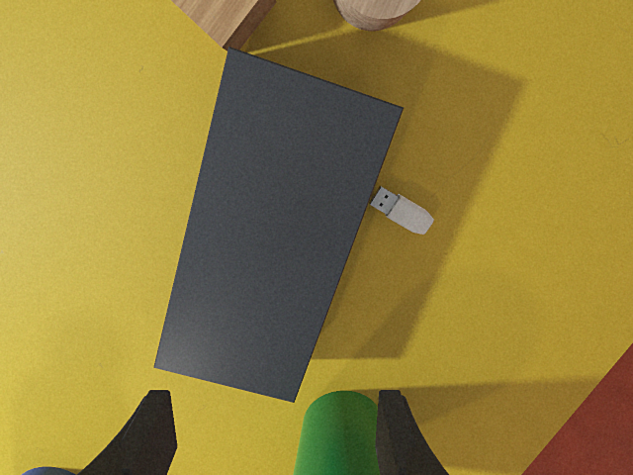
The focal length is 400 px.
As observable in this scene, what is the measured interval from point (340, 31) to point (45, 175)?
0.18 meters

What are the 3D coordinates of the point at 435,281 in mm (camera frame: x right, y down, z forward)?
(75, 28, 254)

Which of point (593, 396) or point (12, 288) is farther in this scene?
point (593, 396)

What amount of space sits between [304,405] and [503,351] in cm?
14.1

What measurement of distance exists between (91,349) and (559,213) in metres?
0.31

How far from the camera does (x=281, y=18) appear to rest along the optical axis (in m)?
0.21

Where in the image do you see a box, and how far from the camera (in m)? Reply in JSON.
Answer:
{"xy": [271, 224], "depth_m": 0.196}

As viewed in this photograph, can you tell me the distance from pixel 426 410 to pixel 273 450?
0.11 meters

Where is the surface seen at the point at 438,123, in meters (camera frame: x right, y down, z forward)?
(0.068, -0.063, 0.224)

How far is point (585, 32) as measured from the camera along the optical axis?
21.1 cm

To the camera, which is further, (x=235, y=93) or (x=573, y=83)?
(x=573, y=83)

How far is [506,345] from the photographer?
0.27m

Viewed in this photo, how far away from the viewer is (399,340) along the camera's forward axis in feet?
0.88

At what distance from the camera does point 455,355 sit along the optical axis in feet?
0.89

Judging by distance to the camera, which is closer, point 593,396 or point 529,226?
point 529,226

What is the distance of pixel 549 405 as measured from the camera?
28.6cm

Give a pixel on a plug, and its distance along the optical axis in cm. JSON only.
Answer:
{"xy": [402, 211], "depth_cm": 22.8}

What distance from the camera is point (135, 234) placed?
240 millimetres

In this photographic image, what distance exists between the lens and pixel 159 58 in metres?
0.21
